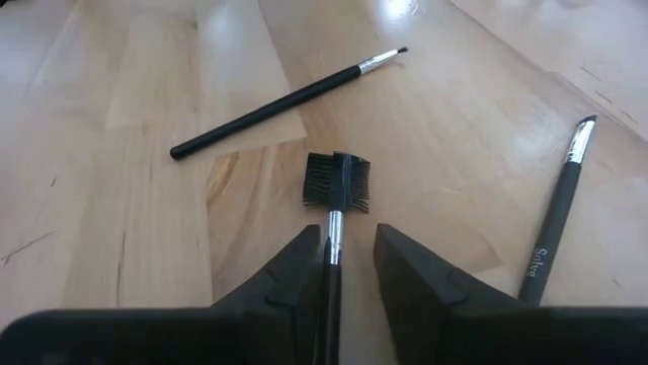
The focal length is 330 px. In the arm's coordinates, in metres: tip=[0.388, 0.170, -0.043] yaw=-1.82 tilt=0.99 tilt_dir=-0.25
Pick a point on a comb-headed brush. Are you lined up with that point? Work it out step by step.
Comb-headed brush: pixel (337, 183)
Spot straight below the gripper: (350, 249)
Gap right in the image ≈ -0.004 m
Gap up in the image ≈ 0.024 m
Image right, in the arm's axes = (cos(yaw), sin(yaw)) = (cos(-1.82), sin(-1.82)) = (-0.247, -0.969)
Image up, in the arm's axes = (-sin(yaw), cos(yaw)) = (0.969, -0.247)
Move = gap right × image right + gap up × image up = -0.004 × (-0.247, -0.969) + 0.024 × (0.969, -0.247) = (0.024, -0.002) m
Target = tip + move = (0.388, 0.170) + (0.024, -0.002) = (0.412, 0.168) m
Length of the move = √(0.024² + (-0.002)²) = 0.024 m
Lined up (within 0.02 m)? 0.024 ≥ 0.02, so no
